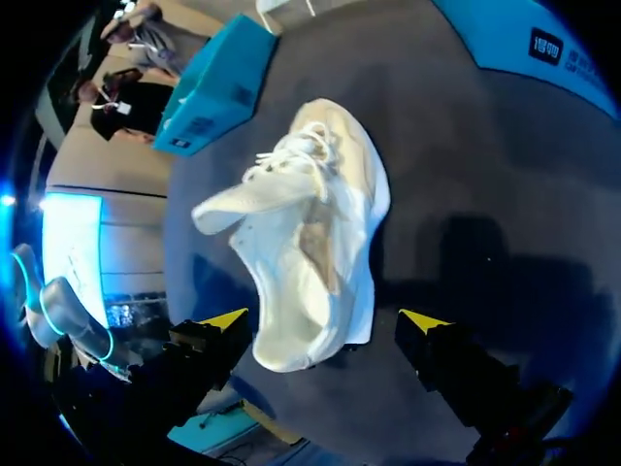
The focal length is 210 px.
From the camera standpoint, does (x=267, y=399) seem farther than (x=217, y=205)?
Yes

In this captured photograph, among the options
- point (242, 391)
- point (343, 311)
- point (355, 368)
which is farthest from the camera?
point (242, 391)

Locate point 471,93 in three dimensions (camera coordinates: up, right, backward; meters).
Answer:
(0.173, 0.175, -0.148)

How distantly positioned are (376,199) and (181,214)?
0.608 m

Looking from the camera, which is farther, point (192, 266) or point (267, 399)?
point (192, 266)

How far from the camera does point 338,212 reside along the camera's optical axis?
0.159 meters

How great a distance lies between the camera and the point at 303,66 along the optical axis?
28.3 centimetres

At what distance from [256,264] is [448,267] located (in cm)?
18.6

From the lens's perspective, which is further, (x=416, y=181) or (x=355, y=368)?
(x=355, y=368)

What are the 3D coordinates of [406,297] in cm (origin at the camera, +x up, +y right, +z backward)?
(-6.2, 8.6, -19.8)

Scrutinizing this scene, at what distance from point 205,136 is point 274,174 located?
1.428 ft

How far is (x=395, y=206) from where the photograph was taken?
8.15 inches

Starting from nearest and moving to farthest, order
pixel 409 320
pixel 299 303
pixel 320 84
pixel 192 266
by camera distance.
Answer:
1. pixel 409 320
2. pixel 299 303
3. pixel 320 84
4. pixel 192 266

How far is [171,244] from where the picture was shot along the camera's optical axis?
60.2 centimetres

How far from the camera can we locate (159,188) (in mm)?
1335

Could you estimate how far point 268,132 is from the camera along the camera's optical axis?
317 mm

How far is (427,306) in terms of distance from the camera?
185 mm

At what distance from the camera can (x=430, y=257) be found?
186 millimetres

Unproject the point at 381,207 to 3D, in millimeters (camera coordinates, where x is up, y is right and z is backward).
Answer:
(32, 58, -200)

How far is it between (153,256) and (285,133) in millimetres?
1881

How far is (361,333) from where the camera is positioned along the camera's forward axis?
0.673 ft

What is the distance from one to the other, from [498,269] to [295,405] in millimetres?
374

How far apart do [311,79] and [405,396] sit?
49.3 cm
